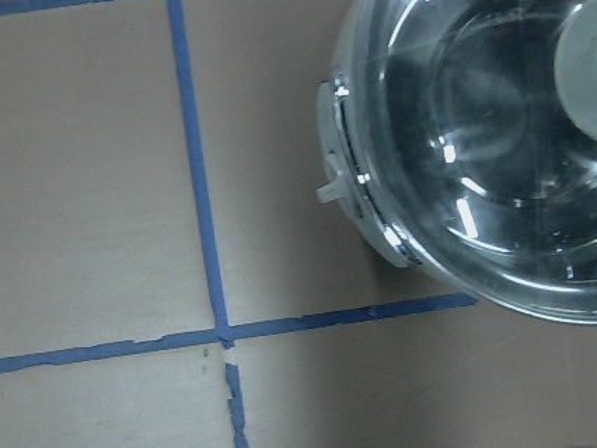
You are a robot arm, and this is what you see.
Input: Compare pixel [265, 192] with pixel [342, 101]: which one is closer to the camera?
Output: Pixel [342, 101]
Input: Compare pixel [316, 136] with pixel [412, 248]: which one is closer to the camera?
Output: Pixel [412, 248]
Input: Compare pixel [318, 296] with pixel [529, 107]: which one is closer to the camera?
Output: Pixel [529, 107]
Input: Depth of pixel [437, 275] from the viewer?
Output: Approx. 32.3 cm
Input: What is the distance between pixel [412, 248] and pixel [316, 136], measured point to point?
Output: Approx. 14.6 cm
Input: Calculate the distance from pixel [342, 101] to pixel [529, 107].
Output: Approx. 11.0 cm
